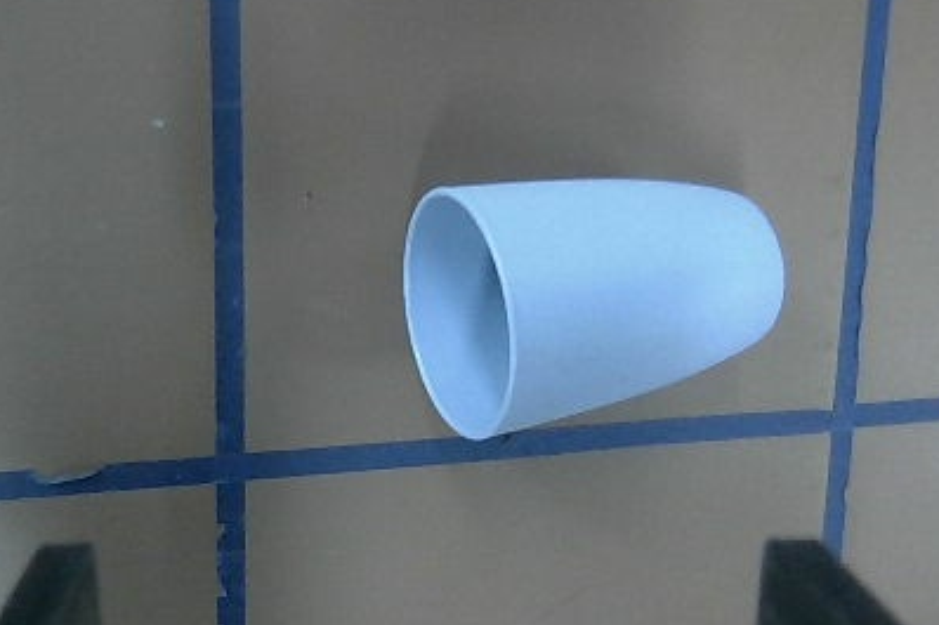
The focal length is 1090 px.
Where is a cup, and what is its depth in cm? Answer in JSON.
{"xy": [567, 298], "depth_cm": 30.7}
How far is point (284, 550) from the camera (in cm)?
37.0
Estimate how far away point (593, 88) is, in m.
0.376
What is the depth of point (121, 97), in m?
0.339
